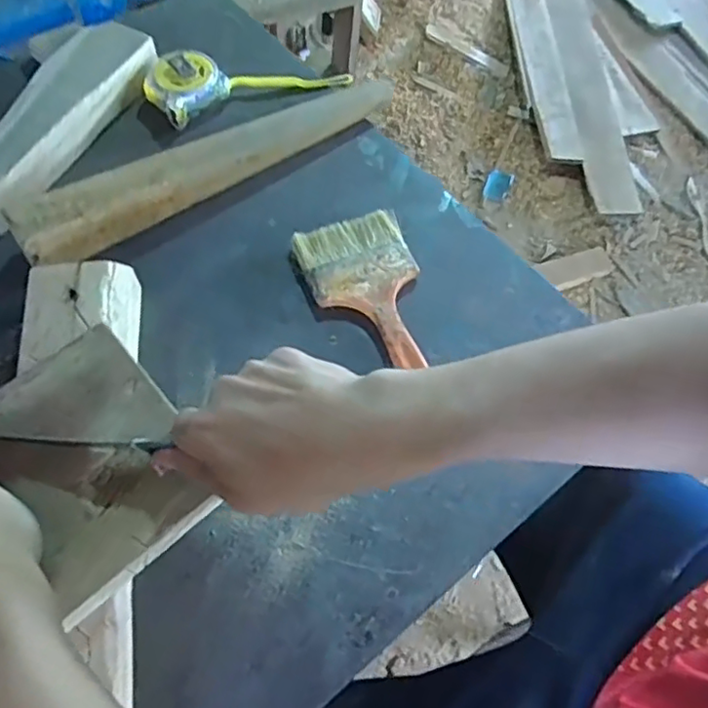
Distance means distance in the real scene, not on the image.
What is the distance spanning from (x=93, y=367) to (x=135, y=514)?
103 mm

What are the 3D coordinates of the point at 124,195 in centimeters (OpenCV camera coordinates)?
(-18.3, -12.6, 49.0)

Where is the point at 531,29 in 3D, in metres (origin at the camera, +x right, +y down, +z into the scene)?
(0.539, -0.987, 1.873)

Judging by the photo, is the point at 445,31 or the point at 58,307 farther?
the point at 445,31

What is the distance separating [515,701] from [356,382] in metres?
0.287

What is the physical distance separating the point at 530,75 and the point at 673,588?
1631 mm

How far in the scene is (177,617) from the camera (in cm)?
38.0

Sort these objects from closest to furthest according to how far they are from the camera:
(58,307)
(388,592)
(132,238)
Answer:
(388,592), (58,307), (132,238)

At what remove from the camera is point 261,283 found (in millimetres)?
512

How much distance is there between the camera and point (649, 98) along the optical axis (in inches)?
72.92

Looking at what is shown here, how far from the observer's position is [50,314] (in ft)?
1.439

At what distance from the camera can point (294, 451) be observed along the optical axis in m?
0.298

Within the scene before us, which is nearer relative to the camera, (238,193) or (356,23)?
(238,193)

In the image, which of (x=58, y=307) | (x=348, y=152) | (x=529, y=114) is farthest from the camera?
(x=529, y=114)

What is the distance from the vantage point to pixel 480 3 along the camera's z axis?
6.358 feet

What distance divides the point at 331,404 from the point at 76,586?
0.173m

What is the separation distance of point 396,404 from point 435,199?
1.070 feet

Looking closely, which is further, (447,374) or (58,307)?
(58,307)

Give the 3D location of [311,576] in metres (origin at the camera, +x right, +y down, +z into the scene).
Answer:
(-0.028, 0.145, 0.401)

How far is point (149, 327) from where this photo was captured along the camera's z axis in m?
0.483

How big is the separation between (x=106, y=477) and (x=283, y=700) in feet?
0.557

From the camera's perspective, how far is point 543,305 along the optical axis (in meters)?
0.517

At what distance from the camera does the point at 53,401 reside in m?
0.383
